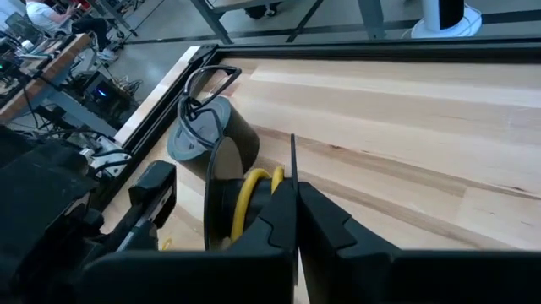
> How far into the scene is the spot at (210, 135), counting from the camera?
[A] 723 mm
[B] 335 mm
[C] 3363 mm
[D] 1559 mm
B
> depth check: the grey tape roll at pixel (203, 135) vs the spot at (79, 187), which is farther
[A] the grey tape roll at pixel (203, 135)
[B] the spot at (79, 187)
A
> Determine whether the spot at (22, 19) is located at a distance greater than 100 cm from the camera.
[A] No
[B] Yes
B
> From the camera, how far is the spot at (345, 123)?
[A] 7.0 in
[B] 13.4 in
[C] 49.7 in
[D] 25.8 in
B
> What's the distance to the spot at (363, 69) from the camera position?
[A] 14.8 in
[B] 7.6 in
A
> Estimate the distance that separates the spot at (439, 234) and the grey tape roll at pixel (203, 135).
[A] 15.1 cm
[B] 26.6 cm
B
